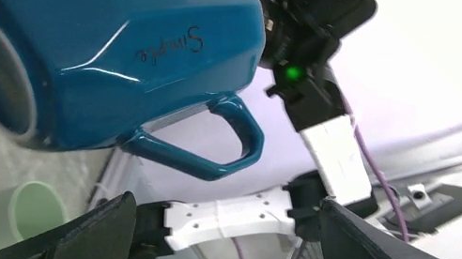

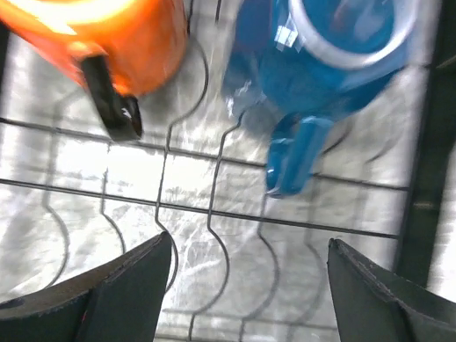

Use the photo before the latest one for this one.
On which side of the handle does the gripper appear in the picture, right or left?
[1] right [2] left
1
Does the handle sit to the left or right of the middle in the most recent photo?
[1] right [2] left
2
